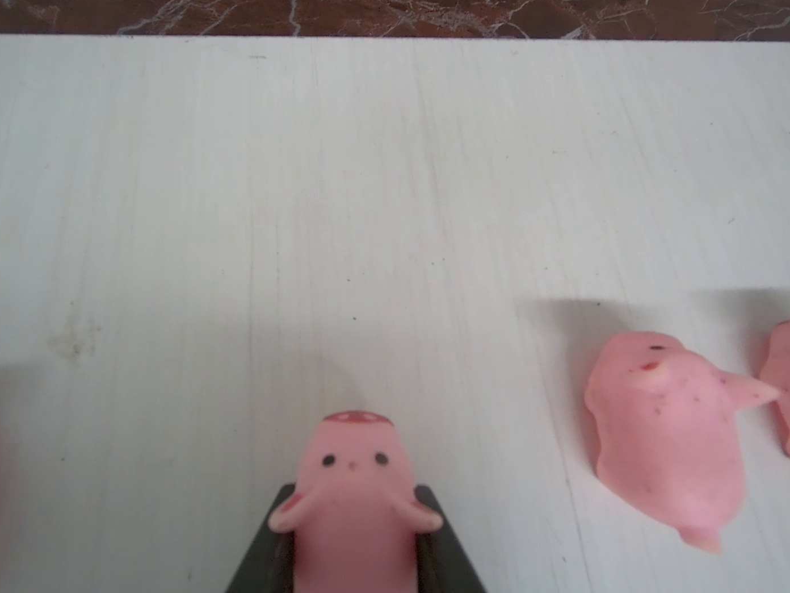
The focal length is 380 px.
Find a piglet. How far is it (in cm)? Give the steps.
Position in the image: (665, 403)
Opposite edges: (634, 507), (704, 359)
Size in pixels = √((704 − 634)² + (507 − 359)²) = 164 px
Actual size ≈ 3.9 cm
Distance = focal length × actual size ÷ size in pixels = 380 × 3.9 ÷ 164 = 9.0 cm
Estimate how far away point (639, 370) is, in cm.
9.6
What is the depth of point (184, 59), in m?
0.14
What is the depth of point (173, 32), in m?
0.23
